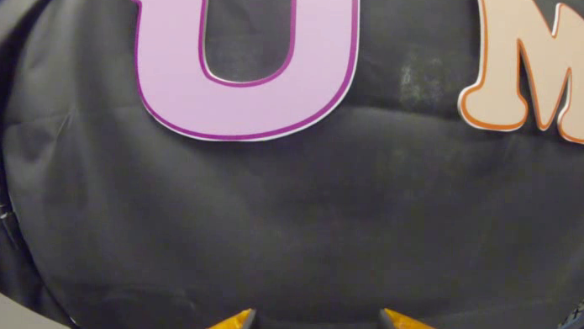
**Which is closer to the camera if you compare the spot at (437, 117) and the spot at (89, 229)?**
the spot at (437, 117)

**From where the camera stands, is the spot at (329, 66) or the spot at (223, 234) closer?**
the spot at (329, 66)

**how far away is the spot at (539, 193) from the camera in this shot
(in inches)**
11 inches

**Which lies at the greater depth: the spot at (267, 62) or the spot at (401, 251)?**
the spot at (401, 251)

